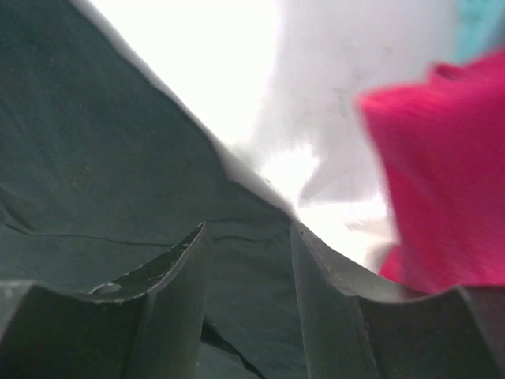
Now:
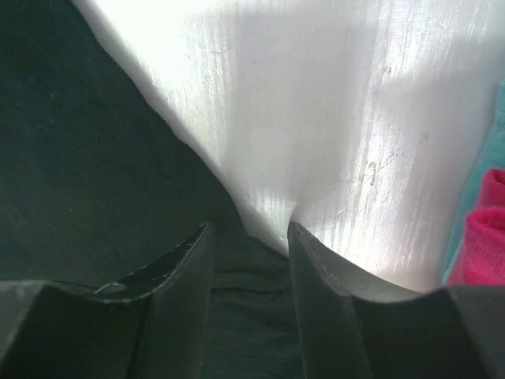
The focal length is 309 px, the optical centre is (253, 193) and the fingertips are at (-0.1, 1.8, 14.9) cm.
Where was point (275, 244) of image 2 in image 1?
[264, 191]
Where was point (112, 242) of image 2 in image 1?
[124, 196]
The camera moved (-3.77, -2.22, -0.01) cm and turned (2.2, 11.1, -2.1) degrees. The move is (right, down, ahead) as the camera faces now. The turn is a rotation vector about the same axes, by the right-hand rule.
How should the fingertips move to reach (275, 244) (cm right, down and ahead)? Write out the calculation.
In image 1: (264, 191)
Lens distortion: small
With the camera's turn undone = (264, 191) rotated by (-2.2, -11.1, 2.1) degrees = (204, 202)
Shift in x = 204 - 275 = -71 px
Pixels from centre = 204 - 253 = -49 px
Depth = (focal length × move right - pixels from centre × move ahead) / shift = (309 × (-3.77) - (-49) × (-0.01)) / (-71) = (-1164.93 - 0.49) / (-71) = -1165.42 / (-71) = 16.4 cm
Right of the camera = (x - centre x) × depth / focal length = (275 - 253) × 16.4 / 309 = 1.2 cm
Down from the camera = (y - centre y) × depth / focal length = (244 - 193) × 16.4 / 309 = 2.7 cm
Offset = (right, down, depth) - fingertips = (1.2, 2.7, 16.4) - (-0.1, 1.8, 14.9) = (1.3, 0.9, 1.5) cm
Between the fingers? maybe
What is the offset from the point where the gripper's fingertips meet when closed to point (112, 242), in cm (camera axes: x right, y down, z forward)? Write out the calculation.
In image 1: (124, 196)
Lens distortion: small
With the camera's turn undone = (124, 196) rotated by (-2.2, -11.1, 2.1) degrees = (46, 202)
Shift in x = 46 - 112 = -66 px
Pixels from centre = 46 - 253 = -207 px
Depth = (focal length × move right - pixels from centre × move ahead) / shift = (309 × (-3.77) - (-207) × (-0.01)) / (-66) = (-1164.93 - 2.07) / (-66) = -1167 / (-66) = 17.7 cm
Right of the camera = (x - centre x) × depth / focal length = (112 - 253) × 17.7 / 309 = -8.1 cm
Down from the camera = (y - centre y) × depth / focal length = (242 - 193) × 17.7 / 309 = 2.8 cm
Offset = (right, down, depth) - fingertips = (-8.1, 2.8, 17.7) - (-0.1, 1.8, 14.9) = (-8.0, 1.0, 2.8) cm
Between the fingers? no
